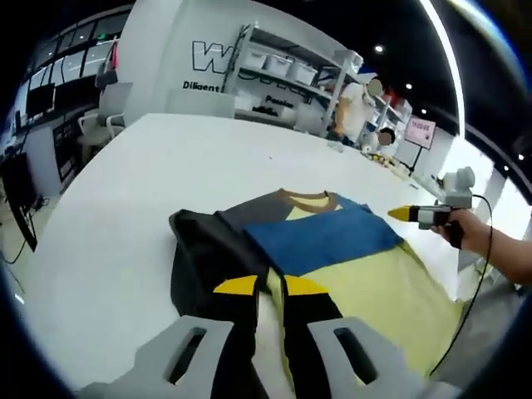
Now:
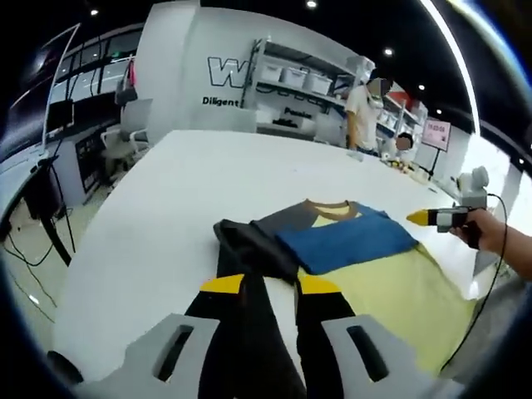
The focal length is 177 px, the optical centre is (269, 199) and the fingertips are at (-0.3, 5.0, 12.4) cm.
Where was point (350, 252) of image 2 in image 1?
[329, 248]
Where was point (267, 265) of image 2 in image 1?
[230, 265]
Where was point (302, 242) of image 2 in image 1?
[274, 237]
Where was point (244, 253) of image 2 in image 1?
[202, 251]
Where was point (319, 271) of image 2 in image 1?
[297, 271]
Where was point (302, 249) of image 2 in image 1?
[273, 246]
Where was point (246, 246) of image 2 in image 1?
[206, 242]
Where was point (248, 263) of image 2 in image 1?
[207, 263]
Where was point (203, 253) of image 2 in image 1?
[160, 250]
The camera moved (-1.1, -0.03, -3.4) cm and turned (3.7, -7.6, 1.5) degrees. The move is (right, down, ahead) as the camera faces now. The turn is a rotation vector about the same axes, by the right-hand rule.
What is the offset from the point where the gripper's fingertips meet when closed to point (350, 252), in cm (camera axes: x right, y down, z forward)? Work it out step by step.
In image 1: (329, 248)
Lens distortion: too large to triangulate
Depth ~ 24.8 cm
Right of the camera ~ 12.7 cm
Down from the camera ~ 8.3 cm
From the fingertips = (right, down, depth) - fingertips = (12.7, 8.3, 24.8) - (-0.3, 5.0, 12.4) = (13.0, 3.3, 12.4) cm
Is that point where the fingertips would close? no
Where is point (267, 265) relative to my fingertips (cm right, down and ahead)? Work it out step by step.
In image 1: (230, 265)
Lens distortion: small
Without the rotation = (230, 265) rotated by (-3.7, 7.6, -1.5) degrees = (255, 278)
Shift in y = 278 - 265 = 13 px
Pixels from centre = 278 - 199 = 79 px
Depth = (focal length * move down - pixels from centre * move ahead) / shift = (177 * (-0.03) - 79 * (-3.4)) / 13 = (-5.31 - (-268.6)) / 13 = 263.29 / 13 = 20.3 cm
Right of the camera ~ -0.3 cm
Down from the camera ~ 8.0 cm
From the fingertips = (right, down, depth) - fingertips = (-0.3, 8.0, 20.3) - (-0.3, 5.0, 12.4) = (0.0, 3.0, 7.9) cm
Is that point where the fingertips would close? no
